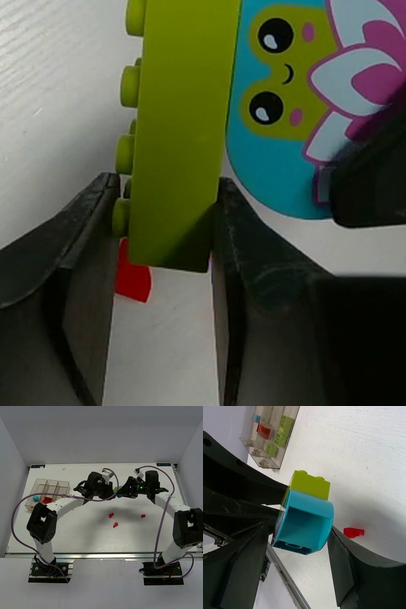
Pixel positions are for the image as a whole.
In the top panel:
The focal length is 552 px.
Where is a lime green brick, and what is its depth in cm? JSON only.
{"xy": [182, 109], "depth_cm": 11.8}
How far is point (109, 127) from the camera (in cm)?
28.6
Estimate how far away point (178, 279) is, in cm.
29.6
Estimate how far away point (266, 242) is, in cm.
9.6
